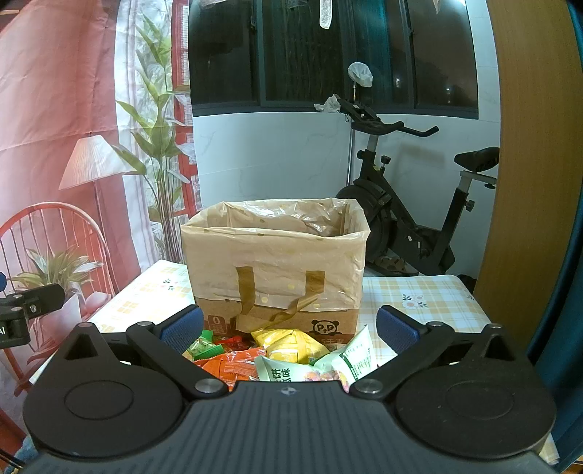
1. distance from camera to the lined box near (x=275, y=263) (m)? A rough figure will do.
~0.41 metres
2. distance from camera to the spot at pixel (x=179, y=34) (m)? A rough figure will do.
~0.75 metres
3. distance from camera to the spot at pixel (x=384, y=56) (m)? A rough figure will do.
~1.57 metres
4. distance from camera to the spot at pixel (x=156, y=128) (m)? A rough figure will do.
~0.77 metres
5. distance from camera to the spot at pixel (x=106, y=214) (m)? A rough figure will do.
~0.63 metres
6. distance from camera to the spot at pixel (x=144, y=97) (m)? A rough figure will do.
~0.69 metres
